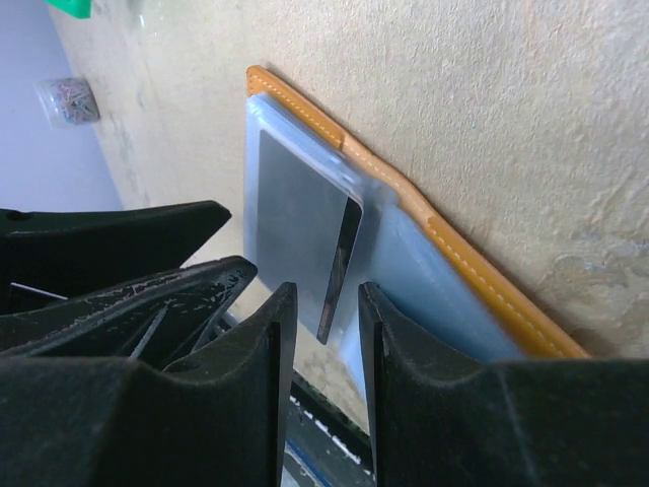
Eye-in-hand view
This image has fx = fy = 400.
**Question:** In the actual world, the spot at pixel [169, 158] is how far from the spot at pixel [128, 167]? (Unit: millimeters) A rough figure will do. Tell me briefly.
**Answer:** Straight line: 199 millimeters.

**Question:** Depth check: is the spot at pixel [232, 343] in front of the spot at pixel [169, 158] from the camera's point of view?
**Answer:** yes

**Question:** What depth does the camera see the spot at pixel [280, 114] at? (Unit: millimeters) A rough figure will do. Answer in a sentence.
**Answer:** The camera is 144 millimeters from the spot at pixel [280, 114].

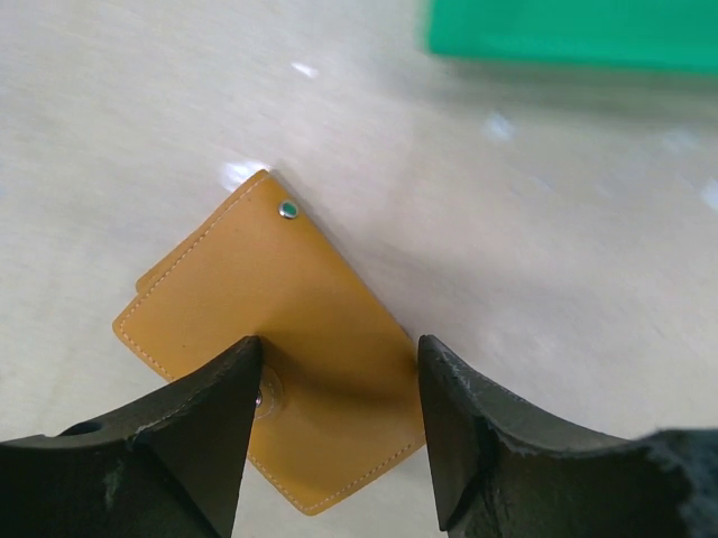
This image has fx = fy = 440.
**Question:** In the actual world, the spot at pixel [297, 290] is how far from the spot at pixel [171, 327]? (Unit: millimeters) A rough figure will do. Tell me briefly.
**Answer:** Straight line: 46 millimeters.

**Question:** Depth check: is the spot at pixel [348, 316] in front of the spot at pixel [286, 521] from the camera's point of view?
**Answer:** yes

**Question:** What depth does the camera see the spot at pixel [407, 235] at? (Unit: millimeters) A rough figure will do. Answer in a sentence.
**Answer:** The camera is 146 millimeters from the spot at pixel [407, 235].

